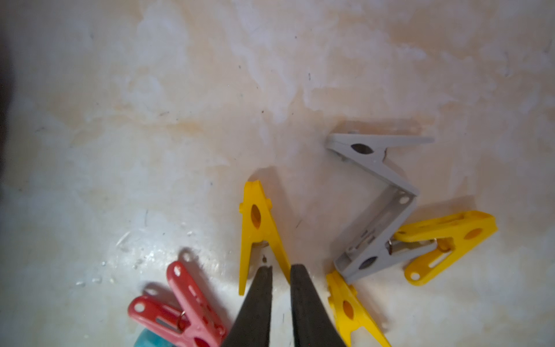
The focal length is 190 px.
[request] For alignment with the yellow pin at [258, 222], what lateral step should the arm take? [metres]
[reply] 0.015 m left.
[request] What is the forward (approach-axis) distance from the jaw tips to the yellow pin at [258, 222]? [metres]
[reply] 0.017 m.
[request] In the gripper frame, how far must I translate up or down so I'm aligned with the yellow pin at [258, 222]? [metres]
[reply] 0.021 m up.
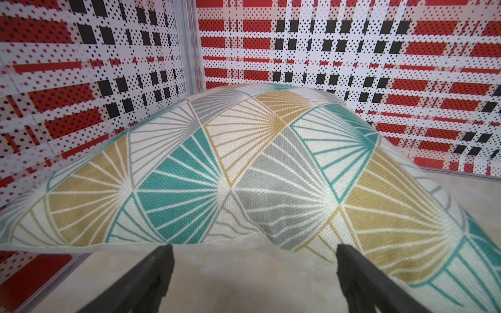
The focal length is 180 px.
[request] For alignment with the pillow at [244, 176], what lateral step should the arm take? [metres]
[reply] 0.006 m left.
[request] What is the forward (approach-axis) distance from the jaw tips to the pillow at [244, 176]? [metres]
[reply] 0.049 m.
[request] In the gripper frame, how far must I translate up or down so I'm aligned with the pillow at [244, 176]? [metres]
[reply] 0.014 m up.
